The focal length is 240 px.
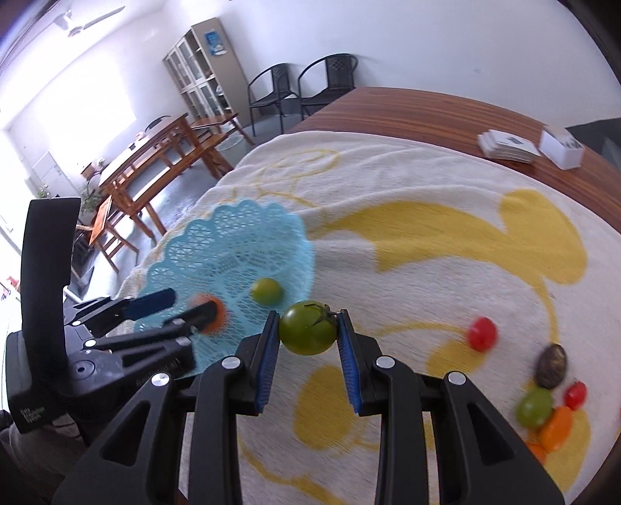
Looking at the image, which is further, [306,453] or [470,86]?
[470,86]

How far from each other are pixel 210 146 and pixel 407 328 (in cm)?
194.3

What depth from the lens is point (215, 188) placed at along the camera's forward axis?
1.387ft

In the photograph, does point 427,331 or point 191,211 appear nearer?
point 427,331

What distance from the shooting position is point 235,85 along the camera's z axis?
2.588 meters

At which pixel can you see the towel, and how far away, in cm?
[427,240], 23.1 cm

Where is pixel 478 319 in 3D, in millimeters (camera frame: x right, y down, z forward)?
(137, 51, 152)

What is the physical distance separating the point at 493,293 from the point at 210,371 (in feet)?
0.764

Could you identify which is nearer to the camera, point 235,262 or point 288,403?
point 288,403

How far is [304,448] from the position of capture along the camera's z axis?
146 mm

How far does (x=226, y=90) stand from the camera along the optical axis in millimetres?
2569

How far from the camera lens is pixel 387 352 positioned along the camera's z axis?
17.9cm

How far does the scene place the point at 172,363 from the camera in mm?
99

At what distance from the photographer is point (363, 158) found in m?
0.349

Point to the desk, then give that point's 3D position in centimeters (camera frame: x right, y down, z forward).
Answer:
(407,104), at (24.5, -37.1, 46.5)

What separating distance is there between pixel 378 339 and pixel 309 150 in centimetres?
35.4

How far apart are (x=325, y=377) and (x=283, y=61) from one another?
2927 mm

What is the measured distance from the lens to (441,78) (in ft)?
3.902

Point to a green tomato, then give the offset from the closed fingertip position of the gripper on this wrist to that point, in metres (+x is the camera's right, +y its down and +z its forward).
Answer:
(308, 327), offset (-0.001, -0.004, -0.023)

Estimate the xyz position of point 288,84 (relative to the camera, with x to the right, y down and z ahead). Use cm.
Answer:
(-21.9, -194.6, 220.6)
